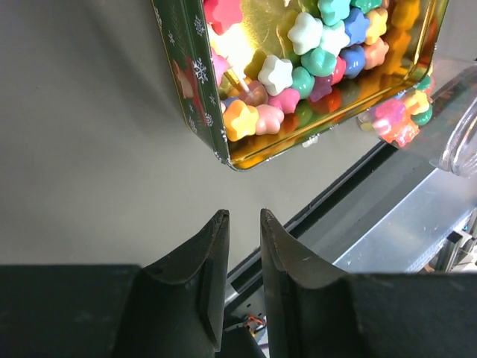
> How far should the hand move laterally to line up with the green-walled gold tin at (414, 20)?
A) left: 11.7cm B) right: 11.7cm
B) right: 11.7cm
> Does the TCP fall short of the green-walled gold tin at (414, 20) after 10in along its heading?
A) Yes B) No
B) No
